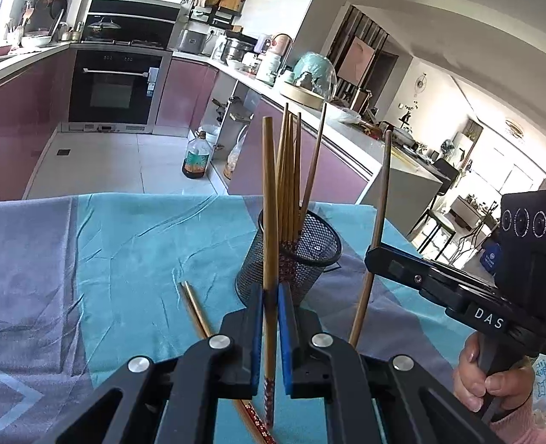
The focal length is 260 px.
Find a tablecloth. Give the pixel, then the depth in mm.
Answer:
(53, 272), 193 mm

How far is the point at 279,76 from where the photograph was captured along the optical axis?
1.507 meters

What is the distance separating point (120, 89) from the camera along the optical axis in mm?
1663

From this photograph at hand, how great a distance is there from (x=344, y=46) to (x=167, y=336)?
372.9 cm

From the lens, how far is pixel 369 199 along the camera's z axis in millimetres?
796

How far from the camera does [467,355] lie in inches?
5.80

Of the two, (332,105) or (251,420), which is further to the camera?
(332,105)

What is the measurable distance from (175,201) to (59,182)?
1448 mm

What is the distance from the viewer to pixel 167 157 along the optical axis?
1.879 m

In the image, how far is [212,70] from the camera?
6.030 ft

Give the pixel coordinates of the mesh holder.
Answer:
(291, 255)

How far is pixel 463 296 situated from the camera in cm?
11.4

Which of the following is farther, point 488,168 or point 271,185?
point 488,168

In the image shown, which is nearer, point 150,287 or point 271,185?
point 271,185

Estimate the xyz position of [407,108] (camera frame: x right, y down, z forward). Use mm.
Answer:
(2413, -2028, 3961)

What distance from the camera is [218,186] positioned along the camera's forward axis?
1728 millimetres

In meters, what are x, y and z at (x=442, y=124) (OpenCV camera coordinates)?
(3.684, -2.101, 4.551)

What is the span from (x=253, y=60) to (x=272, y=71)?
19.9 centimetres

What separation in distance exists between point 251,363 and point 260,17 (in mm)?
2503
